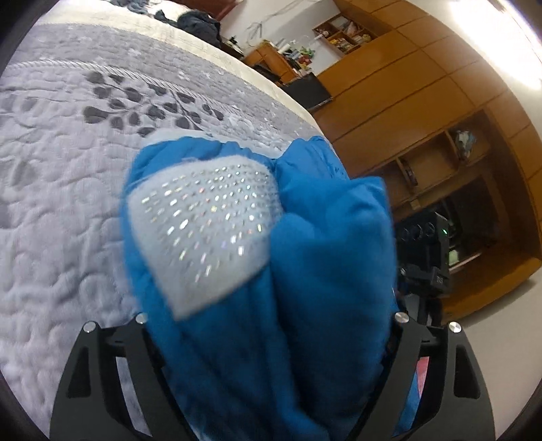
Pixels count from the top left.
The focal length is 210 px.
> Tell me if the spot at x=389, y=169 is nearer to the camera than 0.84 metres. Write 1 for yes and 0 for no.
0
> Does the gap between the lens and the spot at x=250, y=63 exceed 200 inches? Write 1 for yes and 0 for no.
0
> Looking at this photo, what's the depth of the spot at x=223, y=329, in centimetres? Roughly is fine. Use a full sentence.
From the viewpoint of this photo, the spot at x=223, y=329 is 7 centimetres away.
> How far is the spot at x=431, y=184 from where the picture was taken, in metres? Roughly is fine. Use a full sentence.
Relative to the camera, the spot at x=431, y=184 sits at a depth of 1.37 metres.
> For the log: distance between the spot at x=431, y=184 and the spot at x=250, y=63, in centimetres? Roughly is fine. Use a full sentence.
Measured point to point, the spot at x=431, y=184 and the spot at x=250, y=63 are 252 centimetres apart.
